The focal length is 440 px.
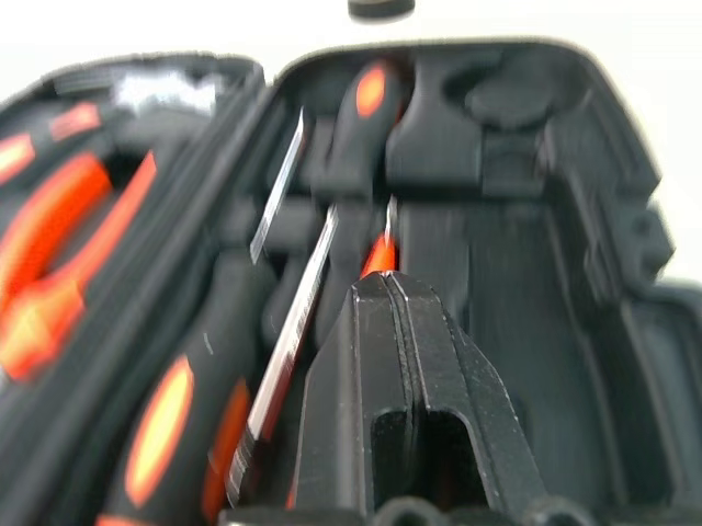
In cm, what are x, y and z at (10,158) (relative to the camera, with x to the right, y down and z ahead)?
(-14.2, -4.5, 17.7)

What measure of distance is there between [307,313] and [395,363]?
0.206ft

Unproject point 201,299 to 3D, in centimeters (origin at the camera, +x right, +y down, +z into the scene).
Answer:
(-4.5, 1.0, 12.9)

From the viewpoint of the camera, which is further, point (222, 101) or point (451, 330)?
point (222, 101)

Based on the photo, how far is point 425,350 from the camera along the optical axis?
0.063m

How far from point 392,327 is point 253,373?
0.197 ft

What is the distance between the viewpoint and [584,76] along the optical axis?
0.570 feet

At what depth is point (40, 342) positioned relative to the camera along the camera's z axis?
119 millimetres

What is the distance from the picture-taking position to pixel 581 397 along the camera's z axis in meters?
0.109

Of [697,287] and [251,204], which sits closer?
[697,287]

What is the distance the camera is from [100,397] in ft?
0.344

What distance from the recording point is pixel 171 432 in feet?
0.320

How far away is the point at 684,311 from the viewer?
0.331 feet

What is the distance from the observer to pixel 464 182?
6.12 inches

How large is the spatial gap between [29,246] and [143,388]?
0.242 ft

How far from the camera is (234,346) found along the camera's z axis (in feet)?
0.376

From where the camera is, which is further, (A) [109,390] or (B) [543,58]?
(B) [543,58]

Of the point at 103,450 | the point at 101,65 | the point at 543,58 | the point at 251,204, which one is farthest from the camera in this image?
the point at 101,65

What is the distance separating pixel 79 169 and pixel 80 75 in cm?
10.2

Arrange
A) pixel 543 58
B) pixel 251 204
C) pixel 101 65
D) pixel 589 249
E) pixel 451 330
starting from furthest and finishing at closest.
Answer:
pixel 101 65 → pixel 543 58 → pixel 251 204 → pixel 589 249 → pixel 451 330

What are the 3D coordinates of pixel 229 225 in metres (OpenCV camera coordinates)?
(-0.041, -0.014, 0.146)

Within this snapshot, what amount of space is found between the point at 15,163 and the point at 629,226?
224 millimetres

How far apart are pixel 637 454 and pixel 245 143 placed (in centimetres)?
15.8
